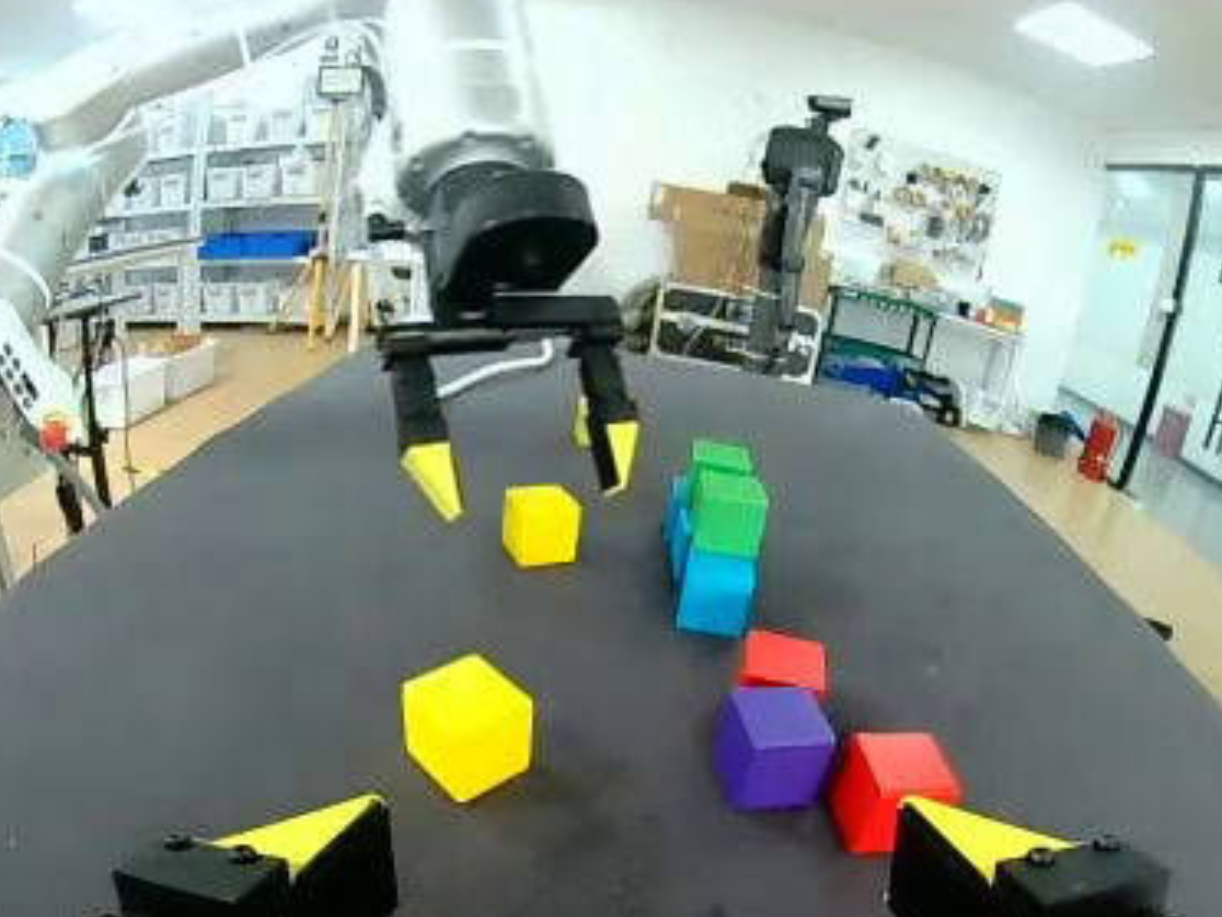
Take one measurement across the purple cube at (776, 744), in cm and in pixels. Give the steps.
True span: about 4.0 cm
Opposite edges: (776, 688), (776, 806)
Span in pixels = 806 - 688 = 118 px
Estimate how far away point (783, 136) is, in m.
2.40
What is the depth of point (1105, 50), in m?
2.39
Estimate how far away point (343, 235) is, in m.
3.85
